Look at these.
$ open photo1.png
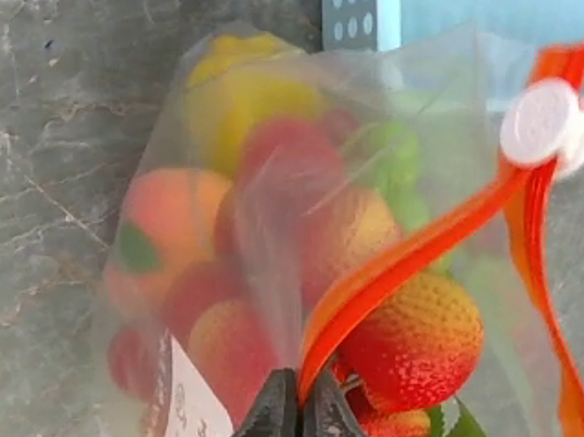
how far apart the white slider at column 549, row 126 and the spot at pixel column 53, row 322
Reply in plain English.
roughly 269 mm

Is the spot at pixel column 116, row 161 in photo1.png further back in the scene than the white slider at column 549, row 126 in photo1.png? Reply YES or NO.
YES

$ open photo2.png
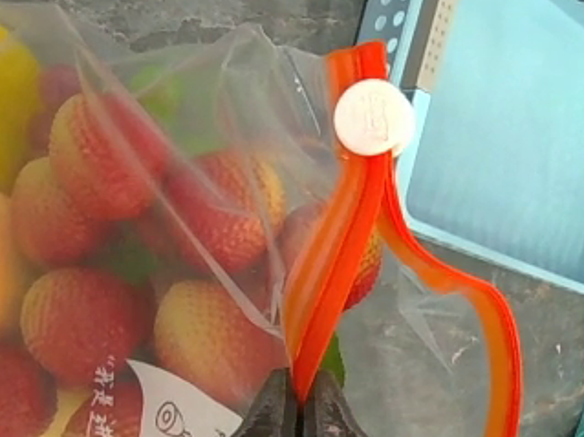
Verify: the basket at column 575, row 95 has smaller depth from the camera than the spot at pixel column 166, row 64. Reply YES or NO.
NO

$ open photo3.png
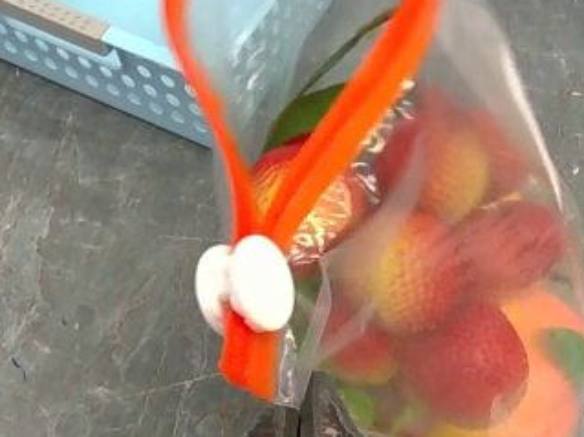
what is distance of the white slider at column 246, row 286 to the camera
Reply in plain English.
It's about 117 mm away.

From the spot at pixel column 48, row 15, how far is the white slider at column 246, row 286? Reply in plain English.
Close to 303 mm.

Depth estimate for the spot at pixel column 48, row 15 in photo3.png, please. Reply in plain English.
I'd estimate 373 mm.

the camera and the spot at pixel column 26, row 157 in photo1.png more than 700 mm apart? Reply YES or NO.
NO

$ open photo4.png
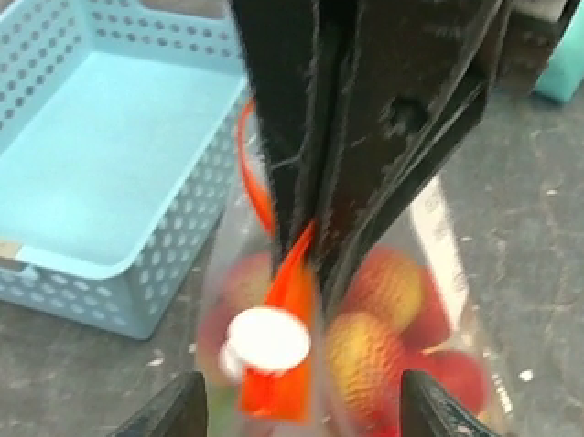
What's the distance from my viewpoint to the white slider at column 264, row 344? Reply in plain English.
It's about 136 mm away.

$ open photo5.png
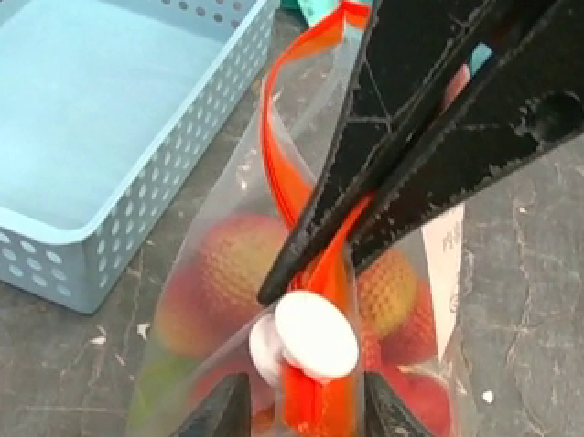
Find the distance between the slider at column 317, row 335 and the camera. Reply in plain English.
It's 112 mm away.

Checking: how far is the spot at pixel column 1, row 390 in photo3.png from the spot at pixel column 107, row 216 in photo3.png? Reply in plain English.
It's about 111 mm.

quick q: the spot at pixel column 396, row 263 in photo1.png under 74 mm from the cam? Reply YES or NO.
NO

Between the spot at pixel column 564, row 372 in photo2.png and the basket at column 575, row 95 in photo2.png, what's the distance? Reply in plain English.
Best guess: 222 mm.

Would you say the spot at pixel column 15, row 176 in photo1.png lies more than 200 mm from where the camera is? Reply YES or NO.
YES

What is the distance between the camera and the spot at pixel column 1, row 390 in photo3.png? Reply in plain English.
Estimated at 358 mm.

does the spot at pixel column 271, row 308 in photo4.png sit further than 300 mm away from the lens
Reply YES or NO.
NO

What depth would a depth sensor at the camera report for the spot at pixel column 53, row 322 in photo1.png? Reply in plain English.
The camera is 335 mm from the spot at pixel column 53, row 322 in photo1.png.

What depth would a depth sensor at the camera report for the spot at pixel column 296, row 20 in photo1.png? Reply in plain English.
Maybe 366 mm.

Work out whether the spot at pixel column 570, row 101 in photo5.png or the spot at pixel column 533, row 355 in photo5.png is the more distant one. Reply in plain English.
The spot at pixel column 533, row 355 in photo5.png, it's more distant.

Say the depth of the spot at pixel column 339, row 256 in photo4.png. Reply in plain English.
It's about 161 mm away.

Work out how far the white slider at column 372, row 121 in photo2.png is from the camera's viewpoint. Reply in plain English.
I'd say 133 mm.

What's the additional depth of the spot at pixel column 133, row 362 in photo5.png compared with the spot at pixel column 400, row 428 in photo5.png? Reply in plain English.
286 mm behind.

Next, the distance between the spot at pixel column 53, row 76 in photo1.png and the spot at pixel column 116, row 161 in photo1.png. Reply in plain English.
My estimate is 45 mm.

